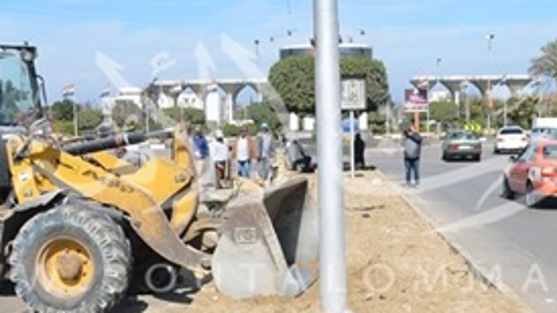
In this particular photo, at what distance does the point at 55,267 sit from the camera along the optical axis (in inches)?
365

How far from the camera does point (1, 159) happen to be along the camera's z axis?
10.1 metres

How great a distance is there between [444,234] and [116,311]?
6.63m

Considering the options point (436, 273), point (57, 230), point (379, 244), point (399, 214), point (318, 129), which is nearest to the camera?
point (318, 129)

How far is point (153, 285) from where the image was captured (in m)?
10.8

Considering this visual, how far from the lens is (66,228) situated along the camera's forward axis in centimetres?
906

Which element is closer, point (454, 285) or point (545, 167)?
point (454, 285)

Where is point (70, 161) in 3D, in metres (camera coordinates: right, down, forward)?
(-2.15, 0.06, 9.95)

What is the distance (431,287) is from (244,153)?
20.5 m

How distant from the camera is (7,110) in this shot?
10746 millimetres

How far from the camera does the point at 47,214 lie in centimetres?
924

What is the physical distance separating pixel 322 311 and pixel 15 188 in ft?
12.5

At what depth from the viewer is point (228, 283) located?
30.6 ft

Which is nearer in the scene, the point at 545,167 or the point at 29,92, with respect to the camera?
the point at 29,92

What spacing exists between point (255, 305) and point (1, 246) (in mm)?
2665

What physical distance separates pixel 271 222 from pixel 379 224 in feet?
22.9

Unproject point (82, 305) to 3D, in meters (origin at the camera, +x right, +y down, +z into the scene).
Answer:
(-1.85, 1.41, 9.02)

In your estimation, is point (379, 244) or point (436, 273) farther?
point (379, 244)

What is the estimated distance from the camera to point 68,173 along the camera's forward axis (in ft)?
32.4

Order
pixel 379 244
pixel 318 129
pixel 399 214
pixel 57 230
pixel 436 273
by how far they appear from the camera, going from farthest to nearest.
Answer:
pixel 399 214 > pixel 379 244 > pixel 436 273 > pixel 57 230 > pixel 318 129

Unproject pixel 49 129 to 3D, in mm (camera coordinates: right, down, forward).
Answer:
(-2459, -290, 10390)

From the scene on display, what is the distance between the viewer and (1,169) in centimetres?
1014

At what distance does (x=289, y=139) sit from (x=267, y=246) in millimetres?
29291
